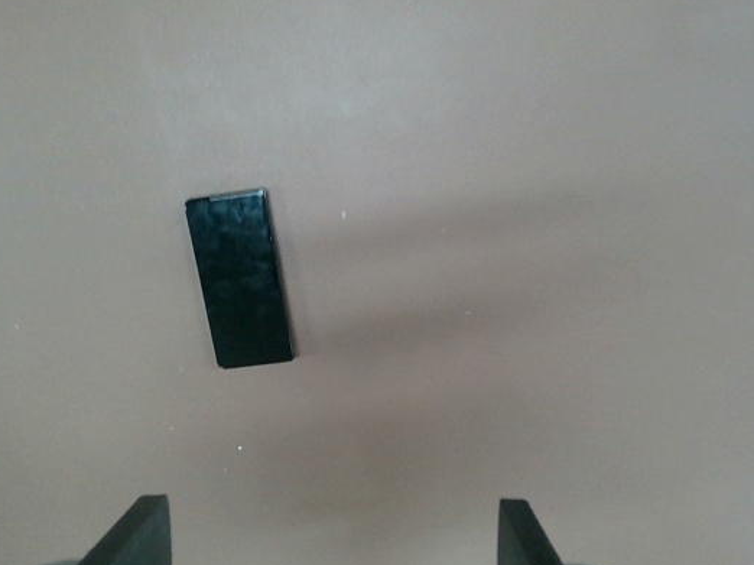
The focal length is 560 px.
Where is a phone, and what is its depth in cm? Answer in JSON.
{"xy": [230, 223], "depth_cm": 48.5}
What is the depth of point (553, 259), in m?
0.50
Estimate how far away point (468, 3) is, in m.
0.45
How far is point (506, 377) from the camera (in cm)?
53.4
